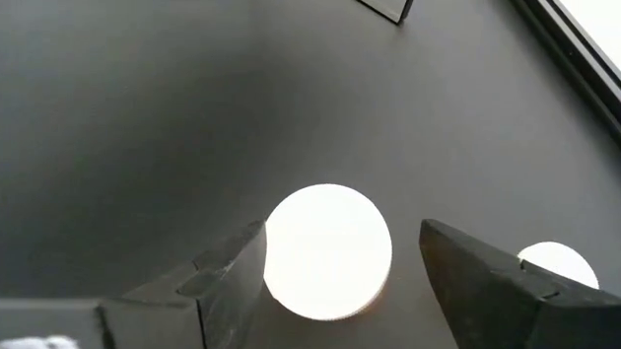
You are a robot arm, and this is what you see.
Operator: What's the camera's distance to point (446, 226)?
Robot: about 9.9 cm
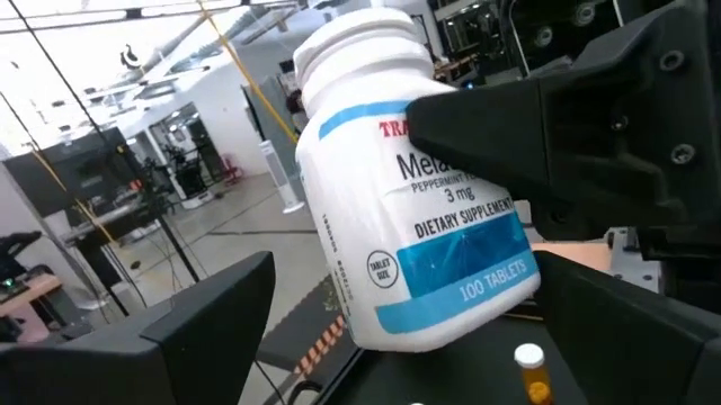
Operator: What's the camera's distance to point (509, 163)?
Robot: about 9.4 cm
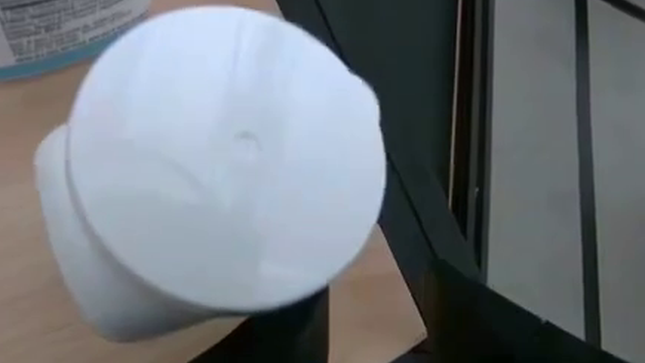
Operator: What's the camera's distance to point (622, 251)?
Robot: about 160.3 cm
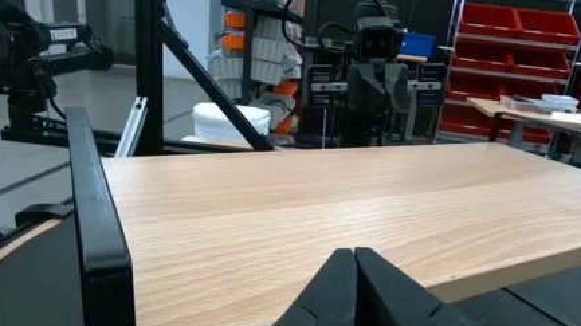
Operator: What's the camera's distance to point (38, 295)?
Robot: about 38.3 cm
